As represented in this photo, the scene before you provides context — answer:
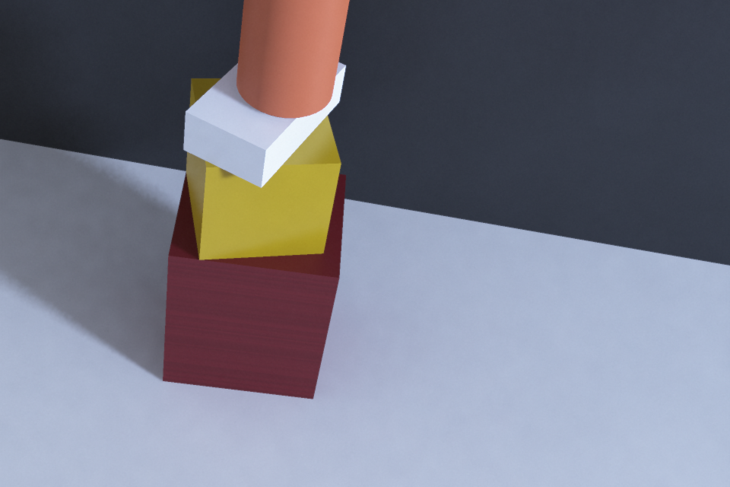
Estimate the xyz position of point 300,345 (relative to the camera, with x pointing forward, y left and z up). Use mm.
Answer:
(476, 28, -44)

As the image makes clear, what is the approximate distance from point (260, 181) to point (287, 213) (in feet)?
0.113

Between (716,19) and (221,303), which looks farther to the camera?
(716,19)

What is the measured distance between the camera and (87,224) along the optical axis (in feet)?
1.822

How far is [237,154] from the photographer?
15.51 inches

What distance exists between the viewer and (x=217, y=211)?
1.379ft

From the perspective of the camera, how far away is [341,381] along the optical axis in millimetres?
514

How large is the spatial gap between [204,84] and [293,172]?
0.180ft

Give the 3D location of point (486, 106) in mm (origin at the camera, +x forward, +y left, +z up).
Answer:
(544, -60, 68)

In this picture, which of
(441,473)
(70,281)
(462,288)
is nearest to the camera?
(441,473)

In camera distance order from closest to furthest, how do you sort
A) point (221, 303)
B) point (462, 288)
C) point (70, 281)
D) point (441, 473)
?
1. point (221, 303)
2. point (441, 473)
3. point (70, 281)
4. point (462, 288)

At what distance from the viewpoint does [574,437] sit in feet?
1.686

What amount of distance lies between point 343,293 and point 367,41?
12.5 centimetres

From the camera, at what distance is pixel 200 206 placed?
0.426 m

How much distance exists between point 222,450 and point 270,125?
0.159 m

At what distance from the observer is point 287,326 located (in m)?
0.467

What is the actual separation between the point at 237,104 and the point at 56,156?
218 mm

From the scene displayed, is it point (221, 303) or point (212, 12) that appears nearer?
point (221, 303)

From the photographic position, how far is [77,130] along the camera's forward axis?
0.577m

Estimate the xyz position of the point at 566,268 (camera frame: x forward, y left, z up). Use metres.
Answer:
(0.588, -0.108, -0.014)

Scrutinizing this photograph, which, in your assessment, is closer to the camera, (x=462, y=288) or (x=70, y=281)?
(x=70, y=281)

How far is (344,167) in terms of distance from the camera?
581 millimetres

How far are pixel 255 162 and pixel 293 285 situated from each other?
0.073 m
